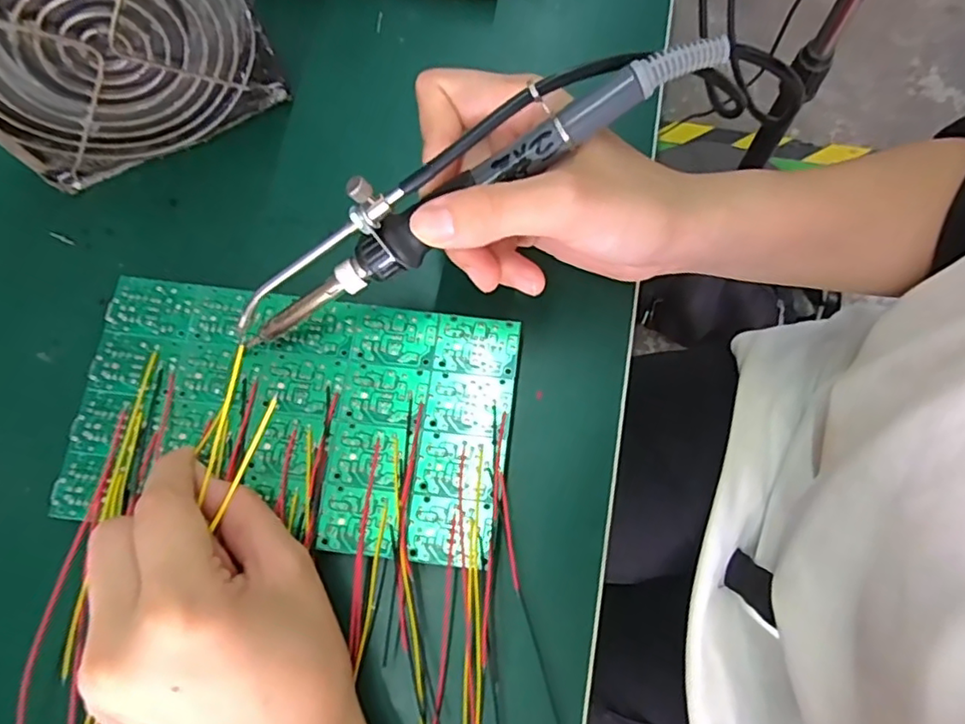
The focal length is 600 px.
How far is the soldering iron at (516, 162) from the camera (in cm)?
21.4
